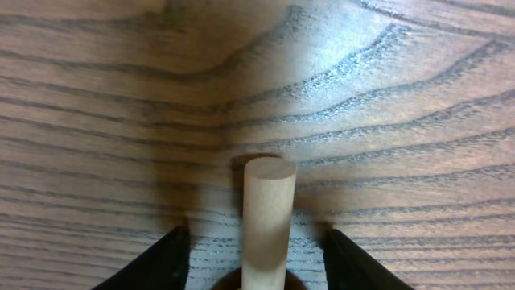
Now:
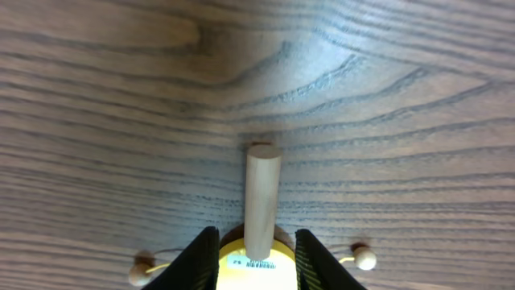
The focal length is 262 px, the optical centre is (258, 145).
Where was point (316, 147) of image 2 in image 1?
[340, 162]
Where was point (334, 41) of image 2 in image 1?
[364, 4]
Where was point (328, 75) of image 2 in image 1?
[356, 55]
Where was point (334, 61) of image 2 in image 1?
[365, 34]
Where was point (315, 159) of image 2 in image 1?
[339, 179]
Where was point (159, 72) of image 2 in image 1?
[109, 58]
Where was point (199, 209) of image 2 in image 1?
hidden
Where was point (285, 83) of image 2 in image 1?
[293, 69]
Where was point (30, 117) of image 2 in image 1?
out of view
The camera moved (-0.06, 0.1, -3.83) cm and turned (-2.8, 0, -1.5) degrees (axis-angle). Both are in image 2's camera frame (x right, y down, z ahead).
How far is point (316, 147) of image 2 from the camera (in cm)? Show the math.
Match in image 1: (340, 162)
Lens distortion: small
Without the rotation = (340, 162) rotated by (2.8, 0, 1.5) degrees = (340, 151)
Shift in x = 340 - 316 = 24 px
Pixels from centre = 340 - 258 = 82 px
Depth = (focal length * move right - pixels from centre * move ahead) / shift = (262 * (-0.06) - 82 * (-3.83)) / 24 = (-15.72 - (-314.06)) / 24 = 298.34 / 24 = 12.4 cm
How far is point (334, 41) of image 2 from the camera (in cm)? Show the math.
Match in image 1: (364, 4)
Lens distortion: small
Without the rotation = (364, 4) rotated by (2.8, 0, 1.5) degrees = (371, -10)
Shift in y = -10 - 41 = -51 px
Pixels from centre = -10 - 145 = -155 px
Depth = (focal length * move down - pixels from centre * move ahead) / shift = (262 * 0.1 - (-155) * (-3.83)) / (-51) = (26.2 - 593.65) / (-51) = -567.45 / (-51) = 11.1 cm
